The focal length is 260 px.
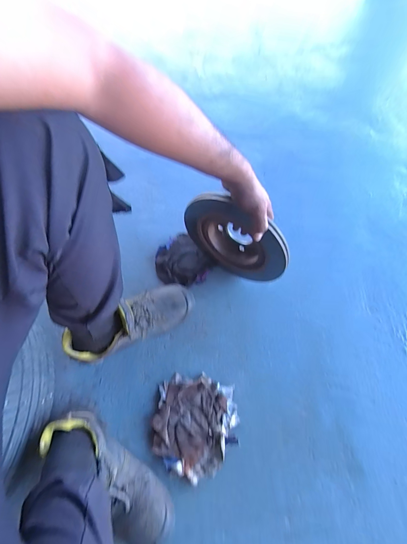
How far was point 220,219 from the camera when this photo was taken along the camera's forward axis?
0.54 metres

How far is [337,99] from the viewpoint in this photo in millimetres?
1026

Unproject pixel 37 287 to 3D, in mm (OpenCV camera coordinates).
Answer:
(-187, 17, 291)

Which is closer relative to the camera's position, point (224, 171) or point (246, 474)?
point (224, 171)

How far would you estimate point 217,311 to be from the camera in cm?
64.8

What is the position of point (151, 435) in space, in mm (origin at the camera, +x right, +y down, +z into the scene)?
(-109, 338, 536)

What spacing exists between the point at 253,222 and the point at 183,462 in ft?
1.60

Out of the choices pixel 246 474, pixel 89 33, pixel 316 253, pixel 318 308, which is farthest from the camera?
pixel 316 253

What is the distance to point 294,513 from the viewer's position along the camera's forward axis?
501 mm

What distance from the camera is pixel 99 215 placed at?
1.110 feet

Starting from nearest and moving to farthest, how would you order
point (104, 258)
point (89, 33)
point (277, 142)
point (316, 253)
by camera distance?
point (89, 33)
point (104, 258)
point (316, 253)
point (277, 142)

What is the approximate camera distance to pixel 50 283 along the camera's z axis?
325 millimetres

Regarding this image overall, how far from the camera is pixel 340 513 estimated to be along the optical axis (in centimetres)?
50.3

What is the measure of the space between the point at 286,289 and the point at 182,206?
368 mm

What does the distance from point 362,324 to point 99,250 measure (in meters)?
0.63

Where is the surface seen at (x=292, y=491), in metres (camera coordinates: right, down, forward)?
(0.177, 0.438, 0.517)

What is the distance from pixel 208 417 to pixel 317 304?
377 millimetres

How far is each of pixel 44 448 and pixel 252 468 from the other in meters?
0.40

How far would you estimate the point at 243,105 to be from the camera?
3.360 ft

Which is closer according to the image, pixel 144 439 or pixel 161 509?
pixel 161 509

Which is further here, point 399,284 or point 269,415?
point 399,284

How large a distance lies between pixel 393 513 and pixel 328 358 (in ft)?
0.96

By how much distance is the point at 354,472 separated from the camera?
524 mm
